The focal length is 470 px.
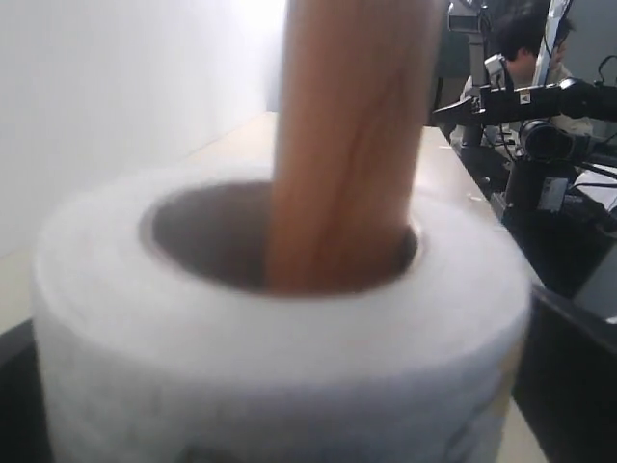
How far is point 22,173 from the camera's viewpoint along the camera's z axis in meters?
0.61

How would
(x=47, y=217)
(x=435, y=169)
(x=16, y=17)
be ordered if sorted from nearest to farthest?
(x=16, y=17) → (x=47, y=217) → (x=435, y=169)

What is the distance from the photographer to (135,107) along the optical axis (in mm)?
844

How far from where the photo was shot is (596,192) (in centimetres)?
90.7

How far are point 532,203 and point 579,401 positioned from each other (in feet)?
2.69

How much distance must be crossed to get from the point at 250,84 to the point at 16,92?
93.3cm

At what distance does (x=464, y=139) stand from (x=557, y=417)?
1.39m

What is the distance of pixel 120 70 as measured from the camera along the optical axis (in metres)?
0.78

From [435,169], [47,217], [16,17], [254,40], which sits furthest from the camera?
[254,40]

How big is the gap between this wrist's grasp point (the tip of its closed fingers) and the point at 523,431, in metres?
0.35

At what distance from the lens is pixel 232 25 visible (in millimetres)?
1231

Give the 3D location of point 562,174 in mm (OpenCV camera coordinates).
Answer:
(431, -61, 808)

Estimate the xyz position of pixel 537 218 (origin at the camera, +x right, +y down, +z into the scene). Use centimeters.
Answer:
(40.8, 1.5, 84.5)

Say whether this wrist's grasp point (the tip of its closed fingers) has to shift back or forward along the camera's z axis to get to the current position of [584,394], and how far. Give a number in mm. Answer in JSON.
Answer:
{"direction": "back", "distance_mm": 30}

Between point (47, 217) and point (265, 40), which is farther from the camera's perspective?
point (265, 40)

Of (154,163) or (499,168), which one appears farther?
(499,168)

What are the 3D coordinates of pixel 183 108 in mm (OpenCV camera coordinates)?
(-267, -220, 1032)

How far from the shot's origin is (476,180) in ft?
3.86

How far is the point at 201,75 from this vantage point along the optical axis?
3.579 ft

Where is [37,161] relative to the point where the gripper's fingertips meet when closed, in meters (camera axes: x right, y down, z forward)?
(-0.358, -0.096, 0.515)

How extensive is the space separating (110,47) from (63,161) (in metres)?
0.20

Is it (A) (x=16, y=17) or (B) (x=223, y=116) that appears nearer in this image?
(A) (x=16, y=17)

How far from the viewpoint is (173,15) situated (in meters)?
0.92

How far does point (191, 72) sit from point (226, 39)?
0.695 ft

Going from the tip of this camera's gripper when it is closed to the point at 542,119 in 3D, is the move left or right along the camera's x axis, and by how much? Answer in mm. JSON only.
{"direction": "right", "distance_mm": 404}

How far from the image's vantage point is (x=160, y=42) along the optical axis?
0.89 metres

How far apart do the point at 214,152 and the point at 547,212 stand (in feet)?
2.43
